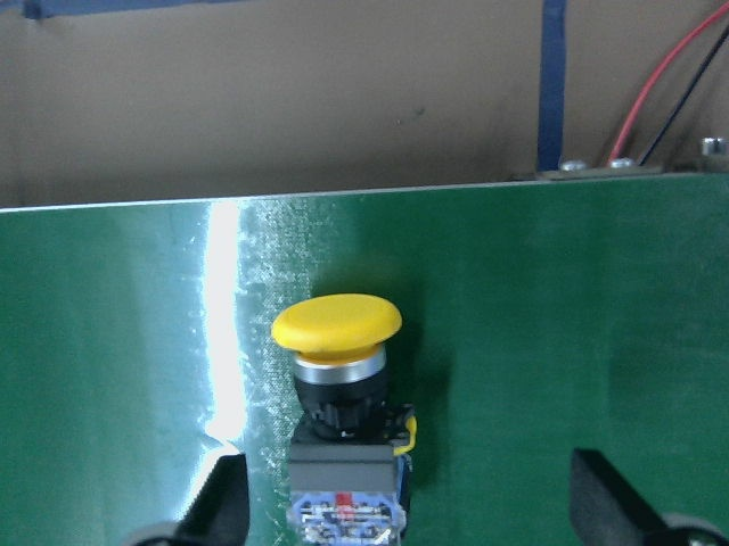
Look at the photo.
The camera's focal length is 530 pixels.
the yellow button in-plane gripper correction (centimeters): left 2.0, up 4.1
